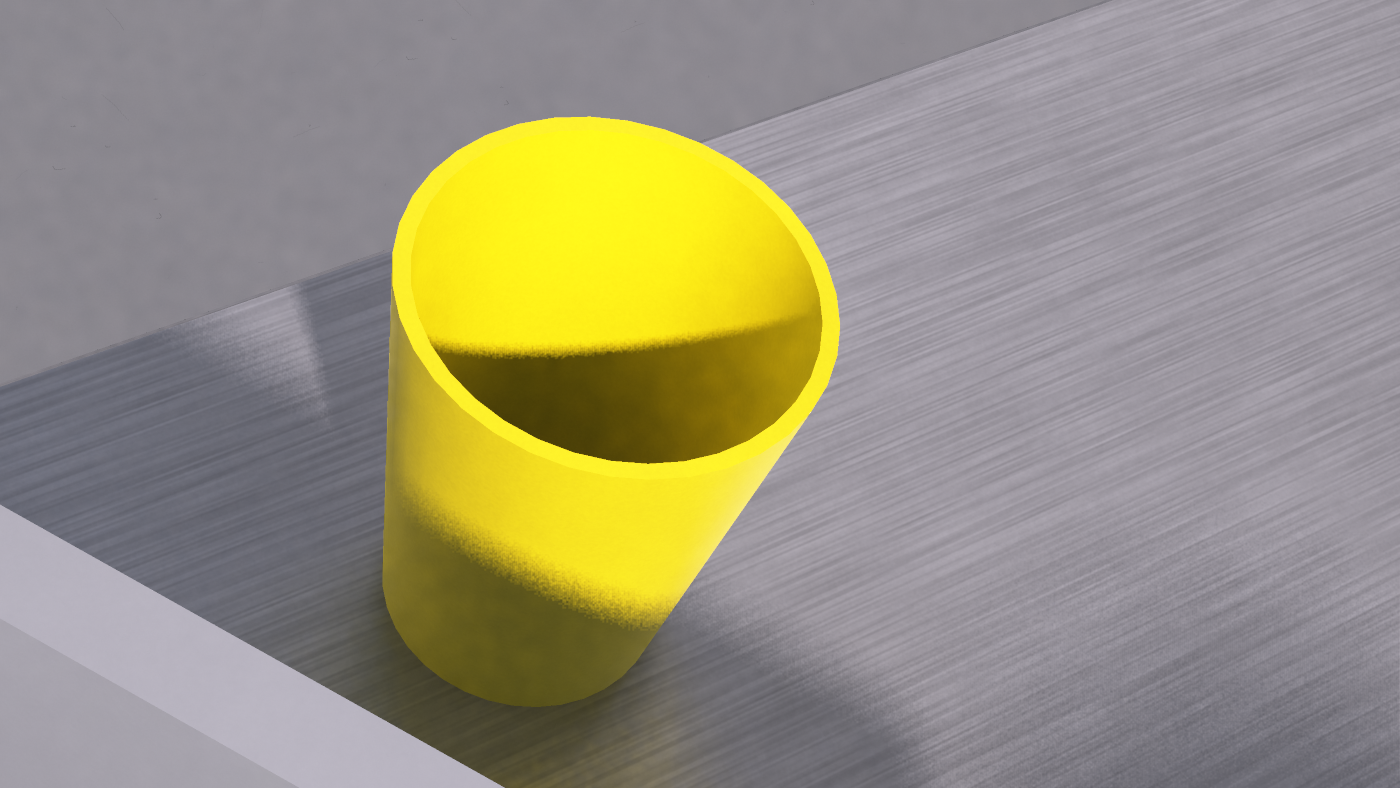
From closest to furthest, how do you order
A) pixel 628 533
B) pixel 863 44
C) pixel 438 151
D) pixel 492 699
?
pixel 628 533
pixel 492 699
pixel 438 151
pixel 863 44

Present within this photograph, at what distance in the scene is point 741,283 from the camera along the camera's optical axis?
0.504m

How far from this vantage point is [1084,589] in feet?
1.882

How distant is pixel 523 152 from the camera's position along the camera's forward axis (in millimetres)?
491

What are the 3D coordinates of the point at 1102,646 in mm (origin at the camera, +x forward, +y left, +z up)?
(566, -78, -49)

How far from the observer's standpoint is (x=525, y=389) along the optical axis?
53.8 centimetres

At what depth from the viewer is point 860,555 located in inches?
22.29

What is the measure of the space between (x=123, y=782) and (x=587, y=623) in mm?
170

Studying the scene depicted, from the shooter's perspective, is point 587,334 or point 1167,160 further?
point 1167,160

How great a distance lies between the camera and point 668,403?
0.530 metres

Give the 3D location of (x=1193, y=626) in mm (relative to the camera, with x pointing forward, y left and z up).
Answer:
(574, -98, -46)

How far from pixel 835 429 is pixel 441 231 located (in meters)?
0.124

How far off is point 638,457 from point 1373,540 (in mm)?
161

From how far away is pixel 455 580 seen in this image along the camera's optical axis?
0.496 m

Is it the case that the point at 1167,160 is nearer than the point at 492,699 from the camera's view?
No

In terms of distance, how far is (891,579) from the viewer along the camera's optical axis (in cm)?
56.4

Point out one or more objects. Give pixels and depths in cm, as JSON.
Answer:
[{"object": "cup", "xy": [592, 353], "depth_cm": 53.1}]

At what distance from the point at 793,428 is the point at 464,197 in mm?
71
